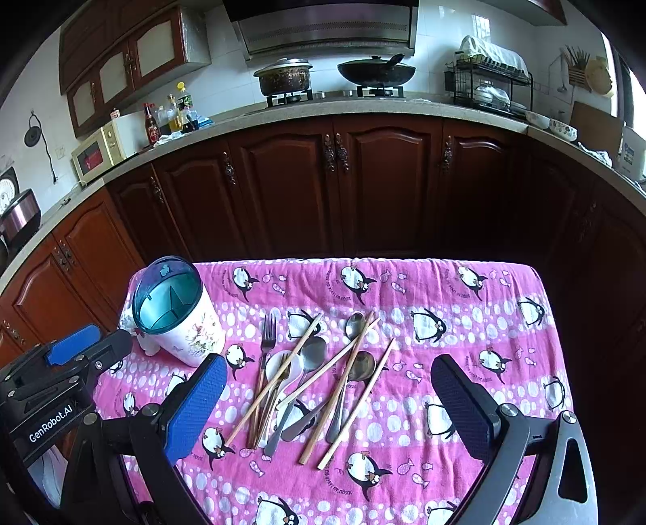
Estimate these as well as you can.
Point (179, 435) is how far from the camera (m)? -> 0.063 metres
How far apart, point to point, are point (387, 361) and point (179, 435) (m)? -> 0.300 metres
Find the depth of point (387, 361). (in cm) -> 32.5 centimetres
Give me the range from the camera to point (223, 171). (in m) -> 0.863 metres
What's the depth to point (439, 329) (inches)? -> 13.5 inches
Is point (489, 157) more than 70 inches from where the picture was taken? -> no
